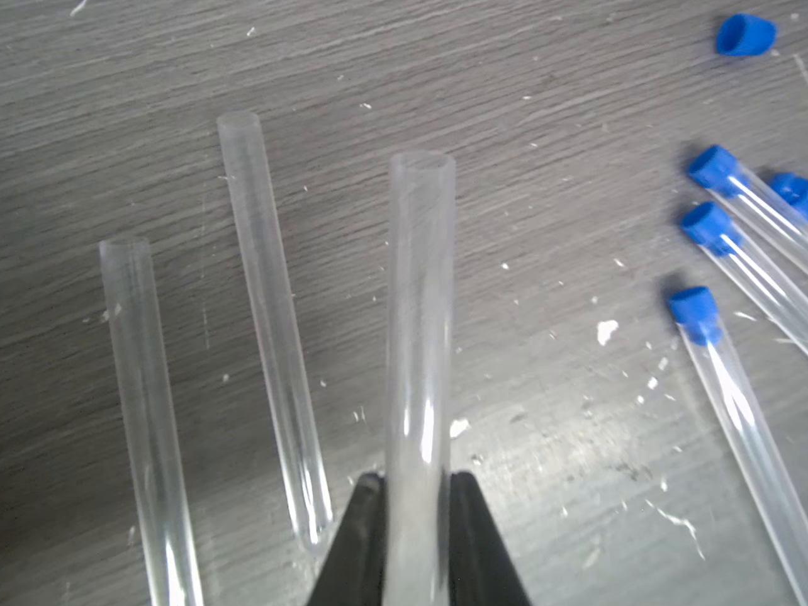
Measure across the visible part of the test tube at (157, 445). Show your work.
True size: about 1.7 cm
Edges: (128, 450), (177, 442)
Size in pixels = sqrt((177 - 128)^2 + (450 - 442)^2) = 50 px
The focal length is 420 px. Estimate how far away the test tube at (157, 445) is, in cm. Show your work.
Depth = focal length * true size / size in pixels = 420 * 1.7 / 50 = 14.3 cm
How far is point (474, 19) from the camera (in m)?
0.182
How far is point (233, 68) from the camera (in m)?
0.168
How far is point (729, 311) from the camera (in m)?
0.183
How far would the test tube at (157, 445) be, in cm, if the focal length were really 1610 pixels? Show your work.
Depth = focal length * true size / size in pixels = 1610 * 1.7 / 50 = 54.7 cm
